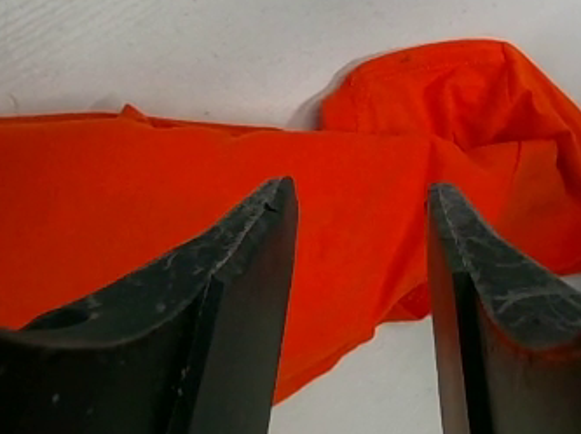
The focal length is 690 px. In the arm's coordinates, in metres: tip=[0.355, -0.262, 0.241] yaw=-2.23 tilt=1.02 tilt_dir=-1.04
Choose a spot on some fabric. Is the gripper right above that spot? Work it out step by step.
Fabric: pixel (2, 218)
Spot straight below the gripper: (170, 167)
Gap right in the image ~ -0.064 m
Gap up in the image ~ -0.020 m
Image right, in the arm's axes = (cos(yaw), sin(yaw)) = (cos(-2.23), sin(-2.23)) = (-0.612, -0.790)
Image up, in the arm's axes = (-sin(yaw), cos(yaw)) = (0.790, -0.612)
Move = gap right * image right + gap up * image up = -0.064 * (-0.612, -0.790) + (-0.020) * (0.790, -0.612) = (0.023, 0.063) m
Target = tip + move = (0.355, -0.262) + (0.023, 0.063) = (0.378, -0.199) m
Length of the move = sqrt(0.023**2 + 0.063**2) = 0.067 m
Lined up (within 0.02 m)? 0.067 >= 0.02, so no
